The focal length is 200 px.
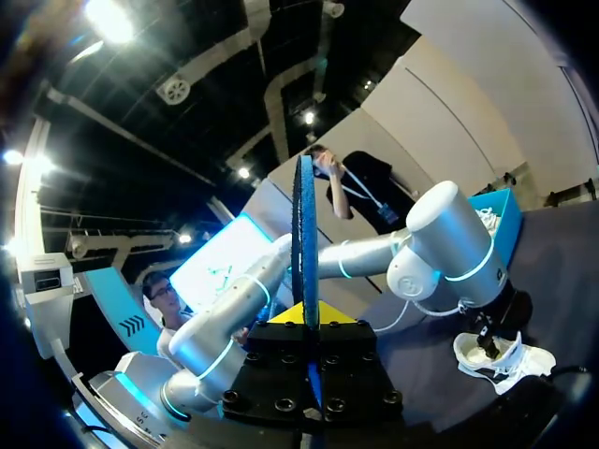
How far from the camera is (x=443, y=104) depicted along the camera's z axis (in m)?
1.474

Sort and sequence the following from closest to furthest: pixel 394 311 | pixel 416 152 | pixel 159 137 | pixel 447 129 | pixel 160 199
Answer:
pixel 394 311 → pixel 447 129 → pixel 416 152 → pixel 159 137 → pixel 160 199

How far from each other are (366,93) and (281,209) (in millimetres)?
4404

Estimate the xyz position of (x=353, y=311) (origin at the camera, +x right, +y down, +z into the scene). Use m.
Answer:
(0.429, 0.867, 1.955)

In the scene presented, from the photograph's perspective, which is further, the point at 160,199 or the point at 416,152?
the point at 160,199

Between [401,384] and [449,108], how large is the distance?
2.412 m

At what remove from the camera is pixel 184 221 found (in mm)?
5450

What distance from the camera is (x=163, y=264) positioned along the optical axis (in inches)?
202.68

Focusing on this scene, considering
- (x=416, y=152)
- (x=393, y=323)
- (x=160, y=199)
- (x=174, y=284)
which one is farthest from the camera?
(x=160, y=199)

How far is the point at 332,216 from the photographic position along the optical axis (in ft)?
6.275

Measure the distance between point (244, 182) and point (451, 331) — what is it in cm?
629.0

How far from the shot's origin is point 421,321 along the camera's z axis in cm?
57.2

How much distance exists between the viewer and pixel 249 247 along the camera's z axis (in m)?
1.838

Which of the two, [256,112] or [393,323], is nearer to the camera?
[393,323]

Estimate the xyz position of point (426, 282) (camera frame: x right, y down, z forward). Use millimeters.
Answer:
(183, 84, 274)

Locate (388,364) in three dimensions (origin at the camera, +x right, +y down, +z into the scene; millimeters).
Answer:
(257, 457, 519)

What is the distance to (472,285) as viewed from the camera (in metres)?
0.201

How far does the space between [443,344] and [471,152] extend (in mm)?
2217

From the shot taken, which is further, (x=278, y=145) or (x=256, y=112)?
(x=278, y=145)

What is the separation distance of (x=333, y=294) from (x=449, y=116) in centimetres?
235.3

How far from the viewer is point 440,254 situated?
8.54 inches

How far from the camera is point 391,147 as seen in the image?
82.54 inches

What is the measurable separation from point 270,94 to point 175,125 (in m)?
2.366
